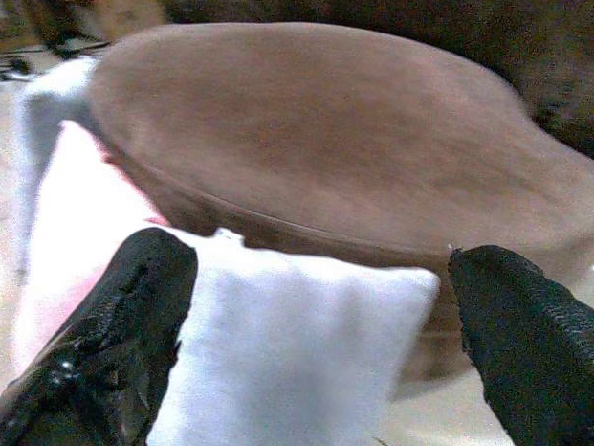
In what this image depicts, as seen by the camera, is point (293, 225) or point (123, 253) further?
point (293, 225)

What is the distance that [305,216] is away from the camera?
0.338 meters

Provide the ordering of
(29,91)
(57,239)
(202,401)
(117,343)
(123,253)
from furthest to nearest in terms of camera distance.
(29,91)
(57,239)
(202,401)
(123,253)
(117,343)

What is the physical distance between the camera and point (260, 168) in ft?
1.170

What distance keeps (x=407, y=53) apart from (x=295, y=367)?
47.7cm

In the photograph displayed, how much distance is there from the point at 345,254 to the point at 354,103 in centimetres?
16.6

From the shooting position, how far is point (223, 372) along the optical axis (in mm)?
298

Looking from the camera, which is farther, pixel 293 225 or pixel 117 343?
pixel 293 225

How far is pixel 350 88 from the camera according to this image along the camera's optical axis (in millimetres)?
427

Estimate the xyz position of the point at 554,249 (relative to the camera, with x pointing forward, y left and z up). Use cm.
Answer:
(34.0, -22.7, -2.3)

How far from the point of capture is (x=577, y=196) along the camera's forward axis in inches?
13.93

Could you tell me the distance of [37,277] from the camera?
0.438m

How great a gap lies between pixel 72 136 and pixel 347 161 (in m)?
0.395

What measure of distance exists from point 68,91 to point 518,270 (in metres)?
0.675

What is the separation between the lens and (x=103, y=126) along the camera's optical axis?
483 mm

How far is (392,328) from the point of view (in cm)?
30.2

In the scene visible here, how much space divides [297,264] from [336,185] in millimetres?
77

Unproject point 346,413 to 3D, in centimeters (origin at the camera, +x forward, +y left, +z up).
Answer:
(30.1, -3.9, -14.9)

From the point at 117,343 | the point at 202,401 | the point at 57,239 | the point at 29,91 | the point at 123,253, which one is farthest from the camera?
the point at 29,91

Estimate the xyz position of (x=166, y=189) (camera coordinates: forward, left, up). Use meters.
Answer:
(0.408, 0.138, 0.035)

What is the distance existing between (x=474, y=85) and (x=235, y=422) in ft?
1.555

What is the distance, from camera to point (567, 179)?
0.364 metres
